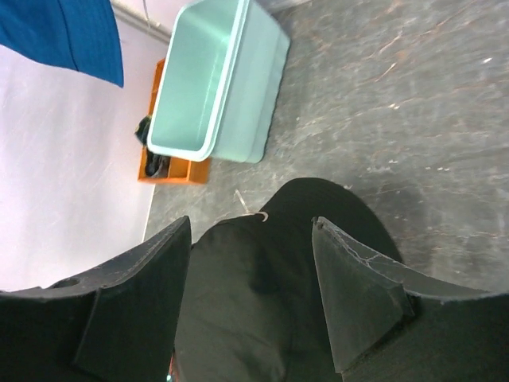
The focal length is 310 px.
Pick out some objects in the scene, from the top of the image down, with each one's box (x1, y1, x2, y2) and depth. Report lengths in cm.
- mint green plastic bin: [148, 0, 289, 163], 64.3 cm
- orange tray: [138, 59, 211, 185], 74.9 cm
- dark cloth: [176, 179, 401, 382], 22.7 cm

